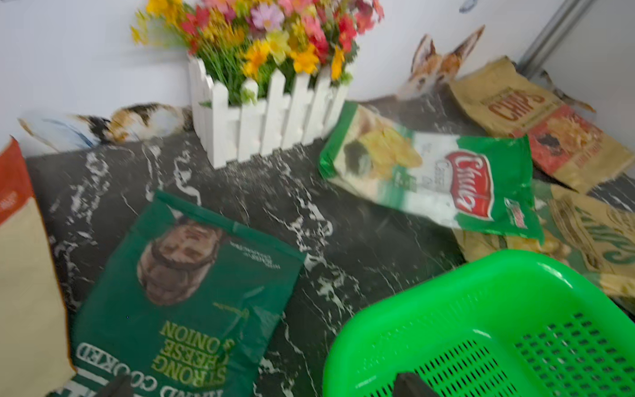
Prompt: In terms of distance from the camera, does the spot at (59, 339) exceed the spot at (521, 178)? Yes or no?
Response: no

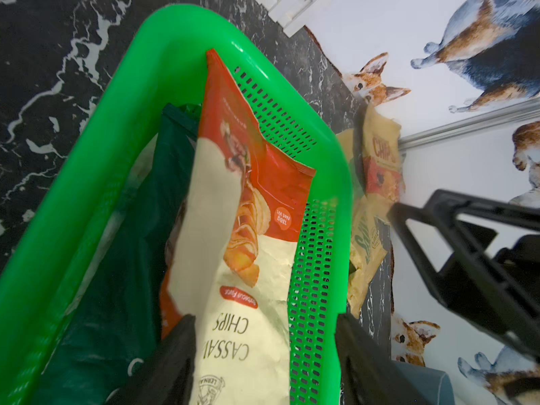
Prompt: In terms of distance from the camera, does the spot at (350, 14) exceed the spot at (42, 31)? Yes or no?
Response: yes

